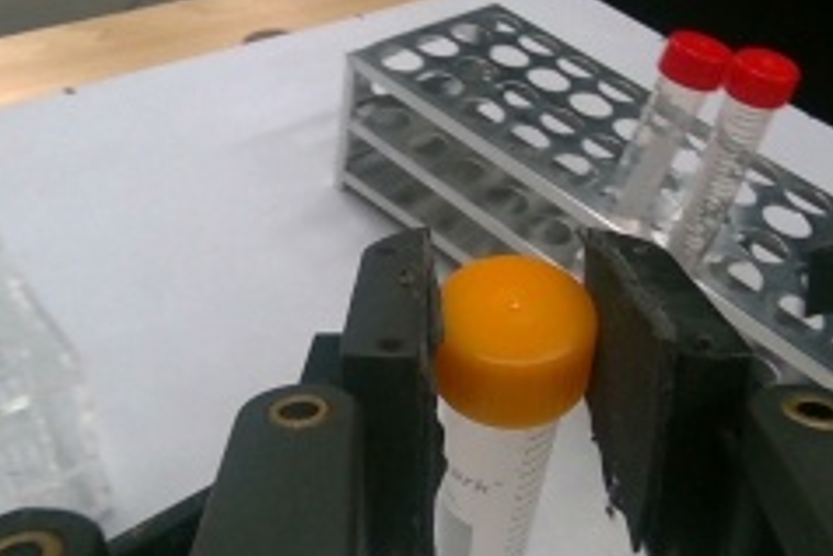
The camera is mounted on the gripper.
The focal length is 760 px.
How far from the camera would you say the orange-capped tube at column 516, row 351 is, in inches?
3.8 inches
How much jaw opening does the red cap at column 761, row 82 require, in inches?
0.8 inches
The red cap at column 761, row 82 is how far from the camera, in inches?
9.2 inches
